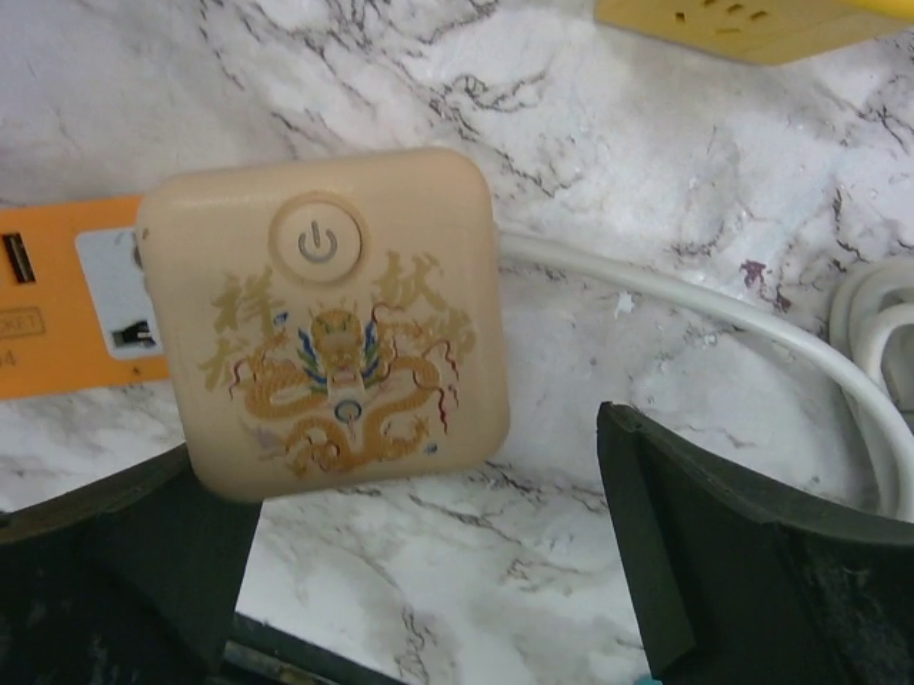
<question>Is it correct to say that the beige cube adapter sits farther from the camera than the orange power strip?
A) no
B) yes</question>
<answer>A</answer>
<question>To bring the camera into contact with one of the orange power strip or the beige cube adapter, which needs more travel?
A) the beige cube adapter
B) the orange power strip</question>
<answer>B</answer>
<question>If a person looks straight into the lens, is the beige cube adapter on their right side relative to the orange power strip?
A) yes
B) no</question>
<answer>B</answer>
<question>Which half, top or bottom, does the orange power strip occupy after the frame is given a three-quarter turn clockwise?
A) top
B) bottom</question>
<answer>B</answer>
